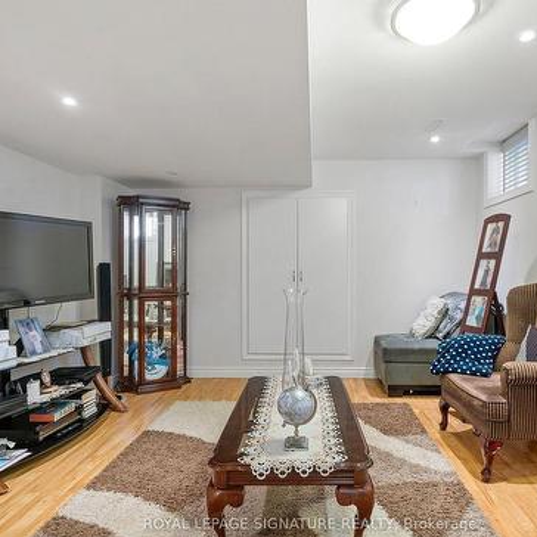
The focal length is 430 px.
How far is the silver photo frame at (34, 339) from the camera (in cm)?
294.7
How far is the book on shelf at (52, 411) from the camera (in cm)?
283.2
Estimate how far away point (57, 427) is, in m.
2.839
